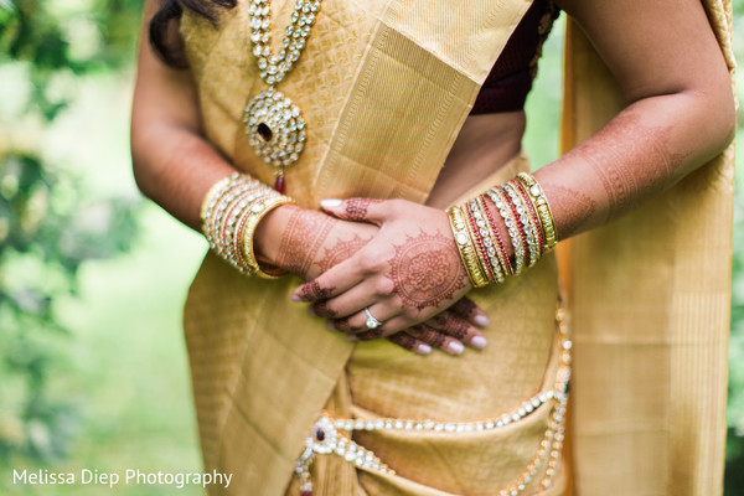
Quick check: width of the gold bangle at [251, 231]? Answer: 6.0 centimetres
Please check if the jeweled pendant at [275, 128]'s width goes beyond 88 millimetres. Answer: no
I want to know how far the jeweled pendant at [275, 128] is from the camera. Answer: 79.2 centimetres
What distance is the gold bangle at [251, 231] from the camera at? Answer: 77.6 centimetres
